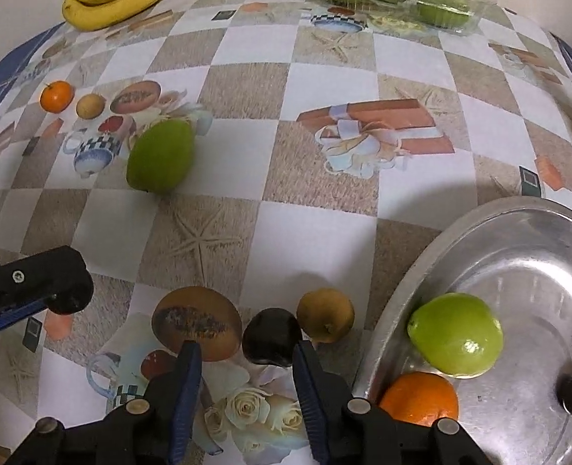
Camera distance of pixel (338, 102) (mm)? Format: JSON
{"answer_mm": 198}

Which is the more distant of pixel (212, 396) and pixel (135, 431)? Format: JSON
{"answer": "pixel (212, 396)"}

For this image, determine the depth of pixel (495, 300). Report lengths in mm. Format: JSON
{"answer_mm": 142}

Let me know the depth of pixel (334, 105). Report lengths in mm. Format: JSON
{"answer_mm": 197}

